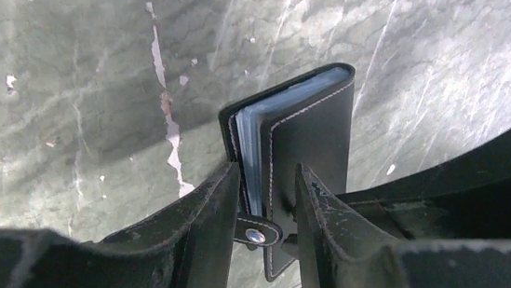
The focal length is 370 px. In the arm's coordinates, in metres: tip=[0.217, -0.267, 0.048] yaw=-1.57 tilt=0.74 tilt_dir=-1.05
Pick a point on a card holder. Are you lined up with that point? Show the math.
Card holder: at (295, 122)
Going straight down, the gripper lands at: (259, 153)
Gap right in the picture: about 0.020 m
Gap up in the picture: about 0.009 m
Picture right, in the arm's axes = (cos(yaw), sin(yaw)) = (cos(-1.57), sin(-1.57)) = (0.001, -1.000)
Picture up, in the arm's axes = (-sin(yaw), cos(yaw)) = (1.000, 0.001)
Move = gap right * picture right + gap up * picture up = 0.020 * (0.001, -1.000) + 0.009 * (1.000, 0.001) = (0.009, -0.020) m
Target = tip + move = (0.217, -0.267) + (0.009, -0.020) = (0.226, -0.287) m
Length of the move = sqrt(0.009^2 + (-0.020)^2) = 0.022 m
Lined up (within 0.02 m)? 0.022 >= 0.02, so no
